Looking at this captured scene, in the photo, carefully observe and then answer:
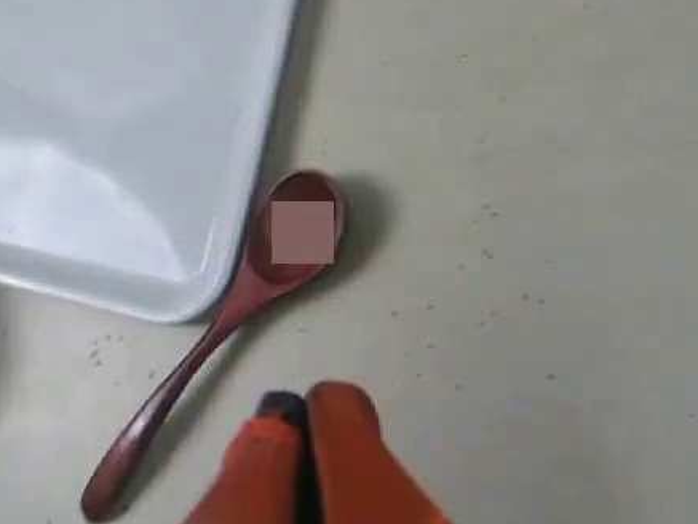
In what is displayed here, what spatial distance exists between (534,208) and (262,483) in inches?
8.84

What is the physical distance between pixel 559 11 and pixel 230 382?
196 millimetres

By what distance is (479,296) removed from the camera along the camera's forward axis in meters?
0.297

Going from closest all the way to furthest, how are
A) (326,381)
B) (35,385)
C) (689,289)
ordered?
(689,289) < (326,381) < (35,385)

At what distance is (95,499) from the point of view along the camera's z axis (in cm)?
32.7

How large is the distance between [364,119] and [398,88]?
1.8cm

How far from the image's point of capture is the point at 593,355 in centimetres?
28.0

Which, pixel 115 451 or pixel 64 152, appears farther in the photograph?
pixel 64 152

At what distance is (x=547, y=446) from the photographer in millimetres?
280

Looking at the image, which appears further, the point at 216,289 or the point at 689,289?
the point at 216,289

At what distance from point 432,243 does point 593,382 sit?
7.6 cm

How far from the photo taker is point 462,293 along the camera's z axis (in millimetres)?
299

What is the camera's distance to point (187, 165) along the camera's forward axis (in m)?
0.351

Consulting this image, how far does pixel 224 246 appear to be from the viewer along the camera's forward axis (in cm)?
33.7

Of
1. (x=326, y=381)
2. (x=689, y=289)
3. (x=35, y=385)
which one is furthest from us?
(x=35, y=385)

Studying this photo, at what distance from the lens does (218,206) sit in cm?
34.2

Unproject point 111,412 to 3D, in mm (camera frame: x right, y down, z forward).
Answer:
(-104, 66, 343)

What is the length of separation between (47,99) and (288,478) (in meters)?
0.346

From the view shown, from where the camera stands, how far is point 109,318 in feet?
1.155

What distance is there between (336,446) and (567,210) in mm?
213

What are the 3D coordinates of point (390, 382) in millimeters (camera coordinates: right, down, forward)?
(16, 46, 303)

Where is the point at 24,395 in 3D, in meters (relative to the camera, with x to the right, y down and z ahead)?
(-0.150, 0.062, 0.360)

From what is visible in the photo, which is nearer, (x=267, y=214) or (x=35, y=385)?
(x=267, y=214)
